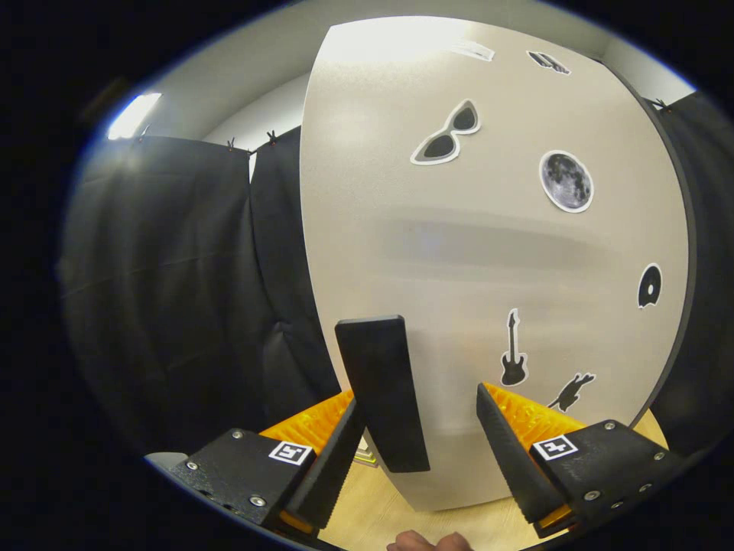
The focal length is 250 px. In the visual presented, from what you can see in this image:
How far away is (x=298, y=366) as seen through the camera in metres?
1.271

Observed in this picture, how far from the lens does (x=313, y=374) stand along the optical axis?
49.13 inches

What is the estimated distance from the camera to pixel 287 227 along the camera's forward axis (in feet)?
3.854

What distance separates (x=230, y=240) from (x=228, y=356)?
0.665 meters

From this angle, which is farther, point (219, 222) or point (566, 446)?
point (219, 222)

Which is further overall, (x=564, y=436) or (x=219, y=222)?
(x=219, y=222)

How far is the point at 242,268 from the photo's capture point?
49.02 inches

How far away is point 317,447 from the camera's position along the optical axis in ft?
0.272

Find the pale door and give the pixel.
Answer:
[492, 252]

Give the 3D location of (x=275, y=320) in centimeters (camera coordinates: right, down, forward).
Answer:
(-51.0, 26.8, 129.4)

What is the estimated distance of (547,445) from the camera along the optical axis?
0.052 metres

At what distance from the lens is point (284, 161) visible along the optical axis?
117.2 cm

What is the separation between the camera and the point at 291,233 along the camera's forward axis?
116.6cm

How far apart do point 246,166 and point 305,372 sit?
4.710 ft

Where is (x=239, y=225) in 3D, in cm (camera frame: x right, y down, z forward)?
(-73.2, -32.0, 126.1)

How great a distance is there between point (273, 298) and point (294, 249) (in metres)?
0.335

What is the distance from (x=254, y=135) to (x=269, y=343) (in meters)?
1.602

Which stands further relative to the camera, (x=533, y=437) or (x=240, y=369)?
(x=240, y=369)
